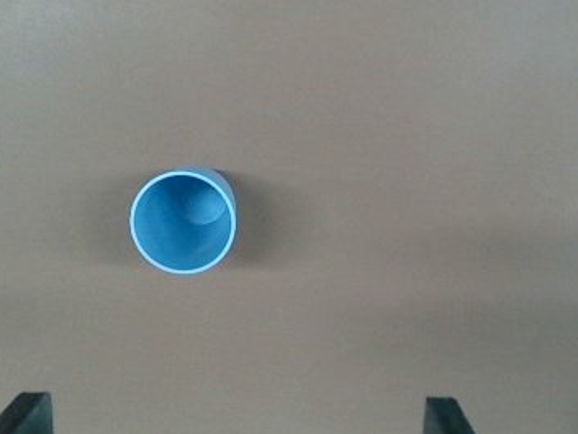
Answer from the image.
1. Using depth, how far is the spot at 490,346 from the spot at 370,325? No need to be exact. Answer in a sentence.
I'd say 0.12 metres.
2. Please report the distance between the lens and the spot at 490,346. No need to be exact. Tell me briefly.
About 0.61 metres.
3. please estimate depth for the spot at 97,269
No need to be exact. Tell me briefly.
Roughly 0.59 metres.
